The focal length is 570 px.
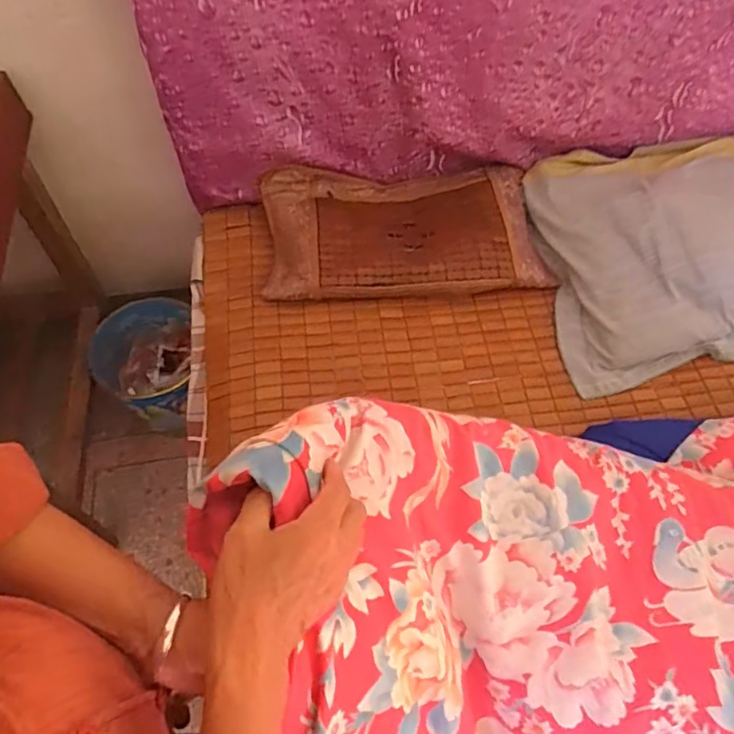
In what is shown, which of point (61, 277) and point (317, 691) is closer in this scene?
point (317, 691)

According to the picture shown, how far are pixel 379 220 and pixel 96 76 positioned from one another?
0.519m

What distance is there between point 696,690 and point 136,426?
115.3 centimetres

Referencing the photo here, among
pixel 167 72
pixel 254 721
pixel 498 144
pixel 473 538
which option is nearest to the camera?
pixel 254 721

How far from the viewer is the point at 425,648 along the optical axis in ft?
1.452

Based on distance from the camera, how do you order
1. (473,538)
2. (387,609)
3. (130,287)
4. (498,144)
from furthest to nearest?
(130,287), (498,144), (473,538), (387,609)

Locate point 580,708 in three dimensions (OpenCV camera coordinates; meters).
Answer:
(0.184, 0.295, 0.495)

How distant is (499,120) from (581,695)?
0.847 meters

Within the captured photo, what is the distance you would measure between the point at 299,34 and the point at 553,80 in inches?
16.51

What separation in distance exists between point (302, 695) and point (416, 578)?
12.5cm

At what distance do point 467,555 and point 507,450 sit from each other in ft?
0.328

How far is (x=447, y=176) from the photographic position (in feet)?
3.529

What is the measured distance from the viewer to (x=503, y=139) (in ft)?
3.263

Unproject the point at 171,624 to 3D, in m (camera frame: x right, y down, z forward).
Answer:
(-0.124, 0.164, 0.365)

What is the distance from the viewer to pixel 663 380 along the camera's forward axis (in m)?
0.912

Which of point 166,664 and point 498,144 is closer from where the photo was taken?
point 166,664

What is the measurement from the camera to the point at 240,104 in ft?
2.896

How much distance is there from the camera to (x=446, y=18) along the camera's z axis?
0.848m

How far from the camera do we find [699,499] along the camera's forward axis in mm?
566

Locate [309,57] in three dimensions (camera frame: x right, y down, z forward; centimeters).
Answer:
(-8.6, -46.1, 85.4)

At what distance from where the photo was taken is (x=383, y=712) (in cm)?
40.9

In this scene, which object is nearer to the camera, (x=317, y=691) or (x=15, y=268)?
(x=317, y=691)

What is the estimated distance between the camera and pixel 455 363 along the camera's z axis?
915 millimetres
